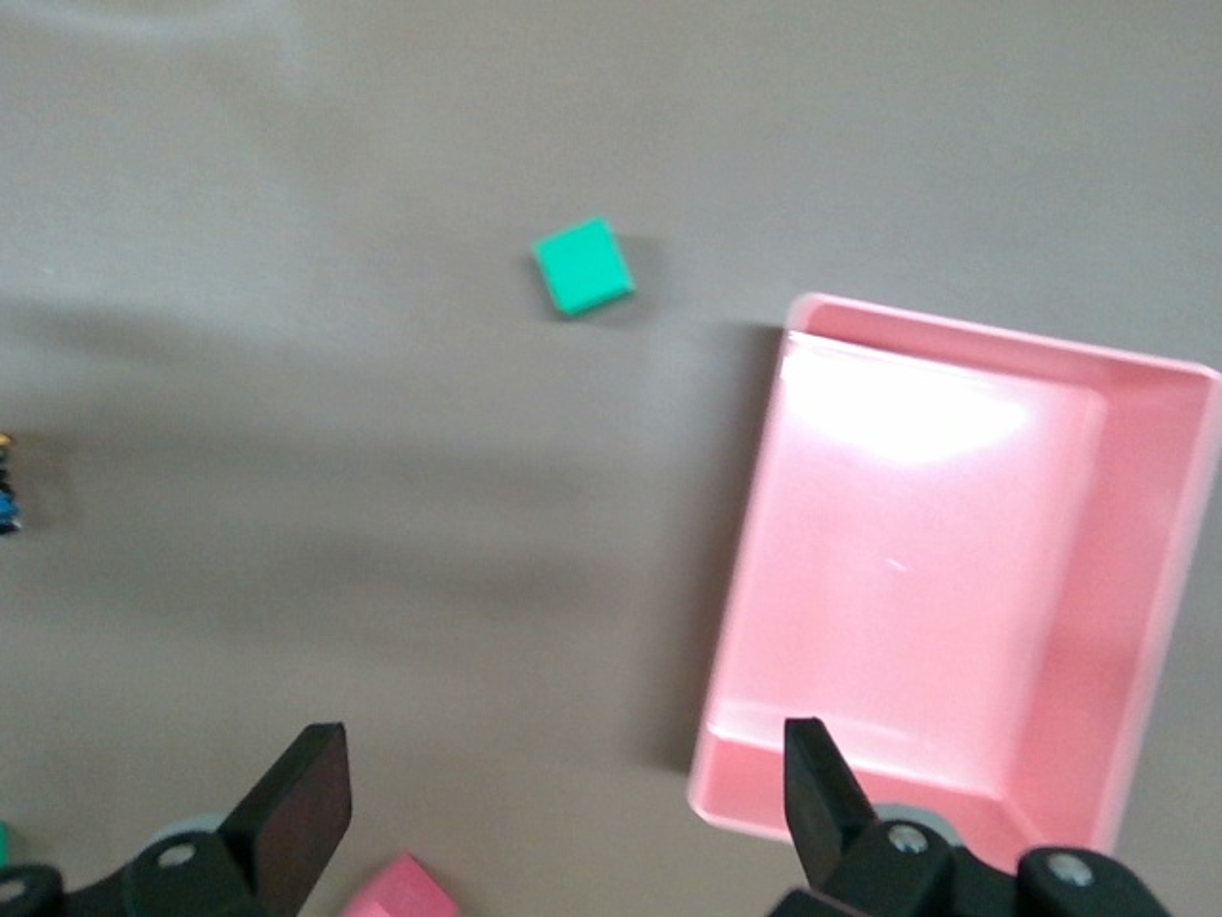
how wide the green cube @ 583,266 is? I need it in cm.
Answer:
I'd put it at 5.2 cm.
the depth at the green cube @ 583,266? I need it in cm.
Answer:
It's roughly 47.7 cm from the lens.
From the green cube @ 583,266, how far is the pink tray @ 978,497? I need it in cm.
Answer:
Estimated: 31.5 cm.
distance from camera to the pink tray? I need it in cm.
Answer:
Estimated at 51.3 cm.
